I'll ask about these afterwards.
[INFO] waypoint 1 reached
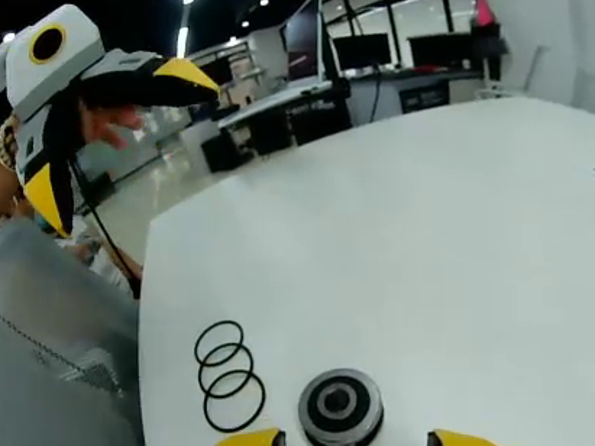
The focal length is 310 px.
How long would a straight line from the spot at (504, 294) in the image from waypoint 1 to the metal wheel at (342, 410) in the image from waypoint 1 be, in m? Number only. 0.134
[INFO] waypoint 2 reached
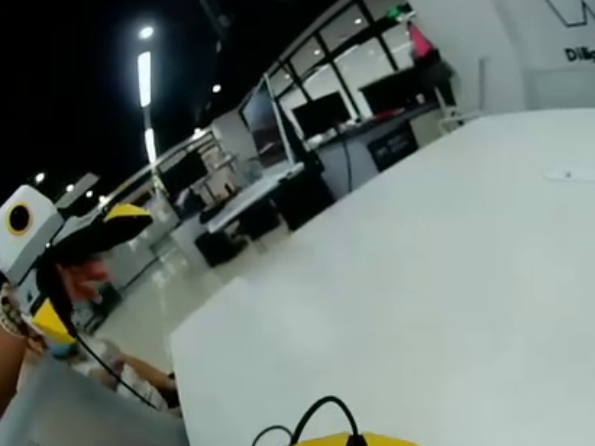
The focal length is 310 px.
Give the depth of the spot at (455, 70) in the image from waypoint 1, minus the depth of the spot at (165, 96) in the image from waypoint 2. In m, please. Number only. -1.905
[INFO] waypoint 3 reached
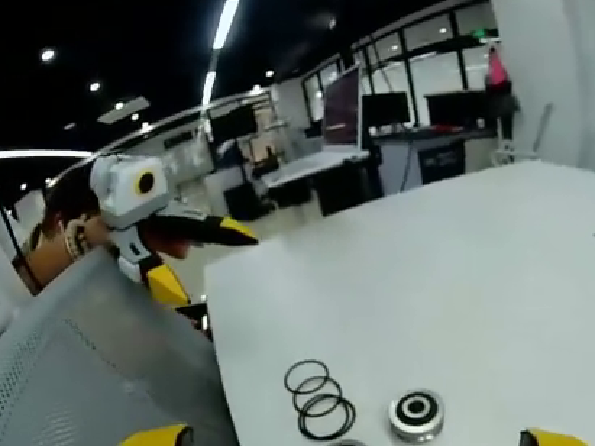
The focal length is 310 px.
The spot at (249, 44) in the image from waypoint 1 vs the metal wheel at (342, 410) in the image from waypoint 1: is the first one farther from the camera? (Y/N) Y
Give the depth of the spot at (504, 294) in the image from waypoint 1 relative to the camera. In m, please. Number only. 0.166
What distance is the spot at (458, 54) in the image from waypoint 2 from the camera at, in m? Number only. 1.798
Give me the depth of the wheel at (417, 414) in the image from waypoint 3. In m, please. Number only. 0.165
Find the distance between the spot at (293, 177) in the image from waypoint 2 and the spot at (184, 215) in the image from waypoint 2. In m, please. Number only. 3.264
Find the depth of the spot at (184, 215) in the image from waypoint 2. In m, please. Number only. 3.668
